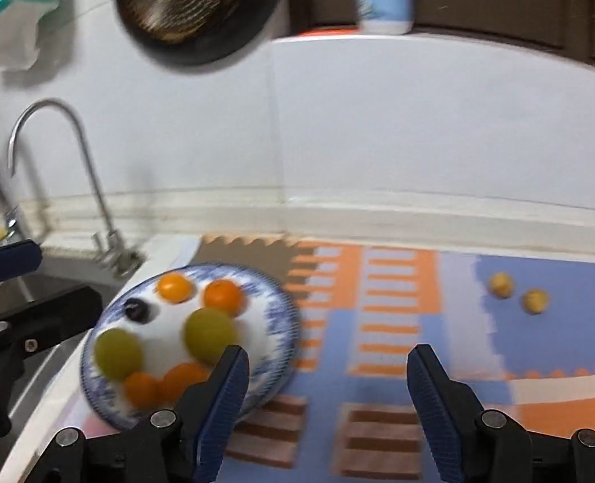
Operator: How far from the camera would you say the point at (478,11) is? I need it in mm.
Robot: 311mm
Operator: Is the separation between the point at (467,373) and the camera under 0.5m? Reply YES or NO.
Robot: YES
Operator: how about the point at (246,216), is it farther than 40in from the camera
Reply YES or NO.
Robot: NO
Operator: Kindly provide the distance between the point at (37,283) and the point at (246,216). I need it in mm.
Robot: 372mm
